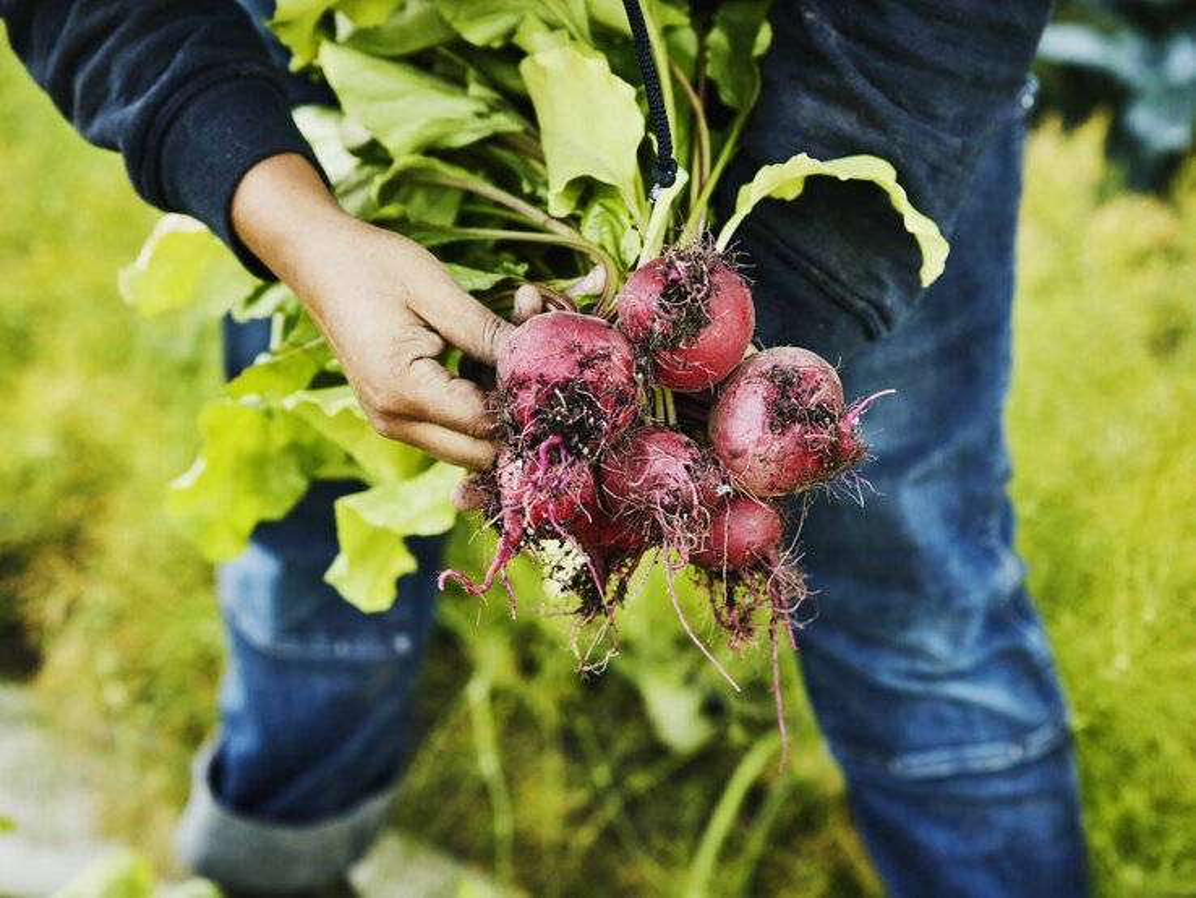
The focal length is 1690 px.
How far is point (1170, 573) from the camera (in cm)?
125.7
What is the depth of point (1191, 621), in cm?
127.2
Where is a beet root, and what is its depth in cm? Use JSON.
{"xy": [785, 423], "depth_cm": 79.2}
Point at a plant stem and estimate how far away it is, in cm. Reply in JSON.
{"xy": [553, 242], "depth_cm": 86.9}
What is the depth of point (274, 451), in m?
0.994
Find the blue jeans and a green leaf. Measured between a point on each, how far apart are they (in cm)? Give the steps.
Blue jeans: at (867, 654), depth ≈ 113.0 cm
Green leaf: at (845, 172), depth ≈ 82.1 cm
Difference in the image plane ≈ 27.8 cm
Depth difference = 113.0 − 82.1 = 30.9 cm
Straight-line distance = √(difference in the image plane² + depth difference²) = √(27.8² + 30.9²) = 41.6 cm
